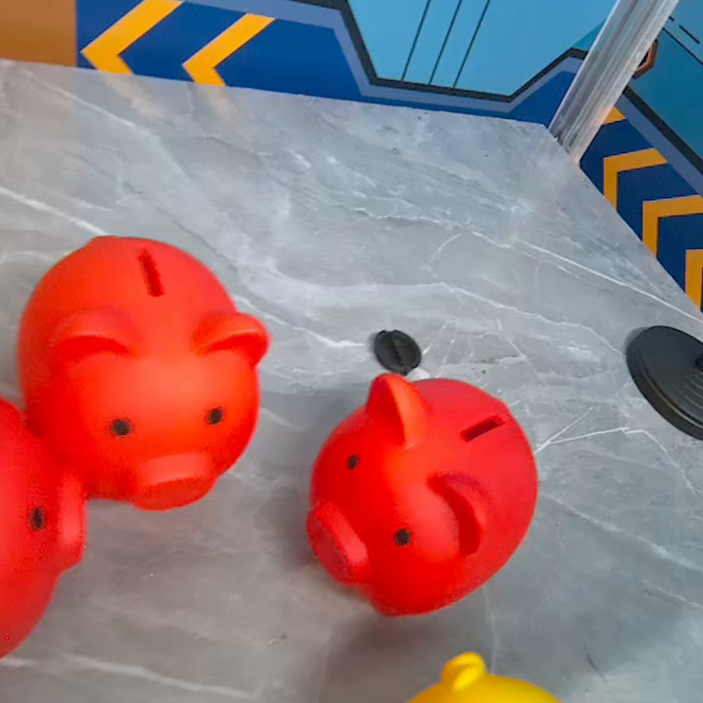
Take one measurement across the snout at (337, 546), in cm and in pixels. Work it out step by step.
Real size: about 3.7 cm
Edge pixels: (312, 510), (363, 582)
Apparent size = sqrt((363 - 312)^2 + (582 - 510)^2) = 88 px
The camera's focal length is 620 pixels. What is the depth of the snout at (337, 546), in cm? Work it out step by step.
Depth = focal length * real size / apparent size = 620 * 3.7 / 88 = 26.1 cm
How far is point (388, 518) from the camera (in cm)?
26.4
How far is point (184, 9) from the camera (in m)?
0.522
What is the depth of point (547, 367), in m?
0.502
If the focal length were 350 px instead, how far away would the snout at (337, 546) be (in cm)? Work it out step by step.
Depth = focal length * real size / apparent size = 350 * 3.7 / 88 = 14.7 cm
